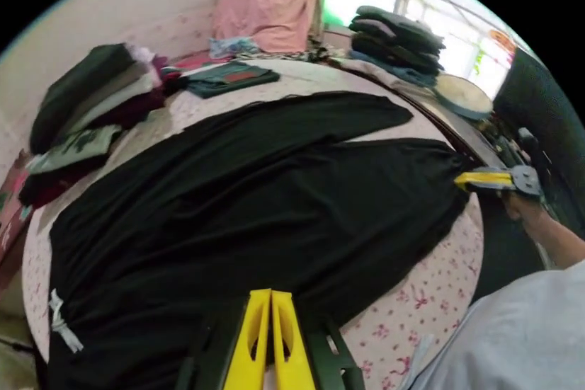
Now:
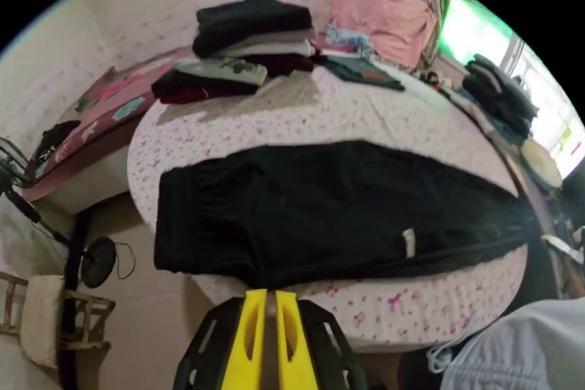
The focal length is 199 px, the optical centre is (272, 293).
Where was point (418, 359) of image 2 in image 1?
out of view
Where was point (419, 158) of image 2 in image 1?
[291, 154]
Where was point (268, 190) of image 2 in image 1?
[103, 304]
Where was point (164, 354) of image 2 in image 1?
out of view
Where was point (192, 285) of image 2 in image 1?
hidden
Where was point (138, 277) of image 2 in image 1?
hidden
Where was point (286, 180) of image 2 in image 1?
[119, 281]
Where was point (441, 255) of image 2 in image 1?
[343, 292]
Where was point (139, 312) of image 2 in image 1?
out of view
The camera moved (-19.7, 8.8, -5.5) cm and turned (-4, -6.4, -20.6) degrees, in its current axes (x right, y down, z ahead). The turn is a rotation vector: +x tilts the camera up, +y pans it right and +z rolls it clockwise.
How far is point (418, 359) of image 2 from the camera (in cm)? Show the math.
Match in image 1: out of view, so can't triangulate
Depth ~ 33.0 cm
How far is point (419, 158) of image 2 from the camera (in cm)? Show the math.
Match in image 1: (291, 154)
Lens distortion: too large to triangulate
Depth ~ 33.1 cm
